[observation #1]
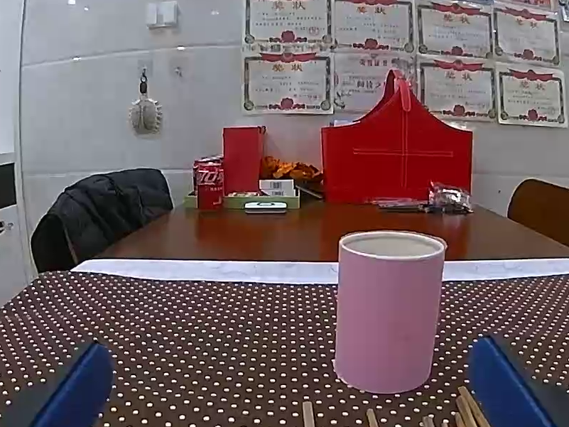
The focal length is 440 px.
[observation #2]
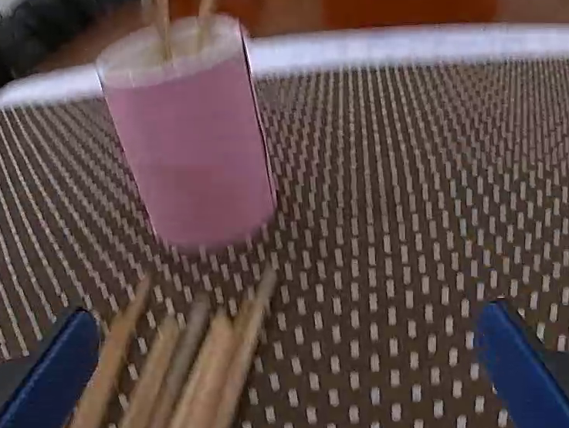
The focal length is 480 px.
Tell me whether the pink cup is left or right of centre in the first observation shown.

right

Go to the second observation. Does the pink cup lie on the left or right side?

left

